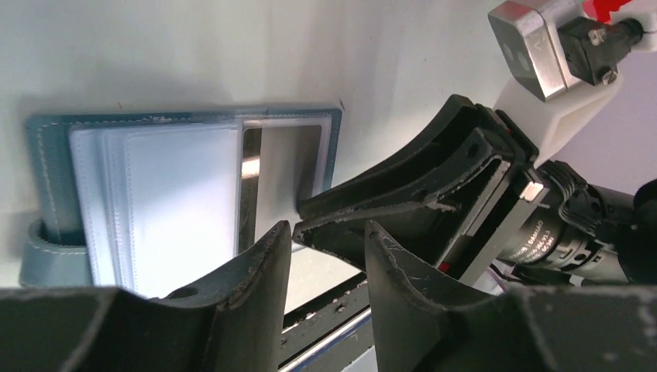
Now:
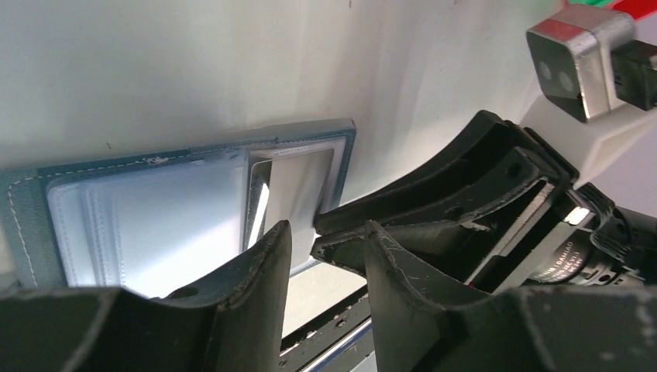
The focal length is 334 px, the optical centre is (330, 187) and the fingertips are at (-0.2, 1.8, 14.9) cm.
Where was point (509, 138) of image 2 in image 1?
[477, 120]
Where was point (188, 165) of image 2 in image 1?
[189, 126]
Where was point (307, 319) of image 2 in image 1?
[305, 299]
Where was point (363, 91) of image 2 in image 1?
[347, 74]
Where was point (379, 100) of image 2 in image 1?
[363, 84]
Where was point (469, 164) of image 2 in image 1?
[441, 147]
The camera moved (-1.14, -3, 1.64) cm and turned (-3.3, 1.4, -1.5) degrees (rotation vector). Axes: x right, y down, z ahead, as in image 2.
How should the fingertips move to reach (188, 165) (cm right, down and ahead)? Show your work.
Same point in image 1: (189, 126)
Lens distortion: small
Corrected for the turn = (189, 126) rotated by (3.3, -1.4, 1.5) degrees = (179, 101)
Disparity in y = 101 - 165 = -64 px
Pixels from centre = 101 - 187 = -86 px
Depth = (focal length * move down - pixels from centre * move ahead) / disparity = (334 * (-3) - (-86) * 1.64) / (-64) = (-1002 - (-141.04)) / (-64) = -860.96 / (-64) = 13.5 cm
Right of the camera = (x - centre x) * depth / focal length = (188 - 330) * 13.5 / 334 = -5.7 cm
Down from the camera = (y - centre y) * depth / focal length = (165 - 187) * 13.5 / 334 = -0.9 cm
Offset = (right, down, depth) - fingertips = (-5.7, -0.9, 13.5) - (-0.2, 1.8, 14.9) = (-5.5, -2.7, -1.4) cm
Between the fingers? no
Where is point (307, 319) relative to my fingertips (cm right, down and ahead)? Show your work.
Same point in image 1: (305, 299)
Lens distortion: small
Corrected for the turn = (305, 299) rotated by (3.3, -1.4, 1.5) degrees = (295, 277)
Disparity in y = 277 - 319 = -42 px
Pixels from centre = 277 - 187 = 90 px
Depth = (focal length * move down - pixels from centre * move ahead) / disparity = (334 * (-3) - 90 * 1.64) / (-42) = (-1002 - 147.6) / (-42) = -1149.6 / (-42) = 27.4 cm
Right of the camera = (x - centre x) * depth / focal length = (307 - 330) * 27.4 / 334 = -1.9 cm
Down from the camera = (y - centre y) * depth / focal length = (319 - 187) * 27.4 / 334 = 10.8 cm
Offset = (right, down, depth) - fingertips = (-1.9, 10.8, 27.4) - (-0.2, 1.8, 14.9) = (-1.7, 9.0, 12.5) cm
Between the fingers? no
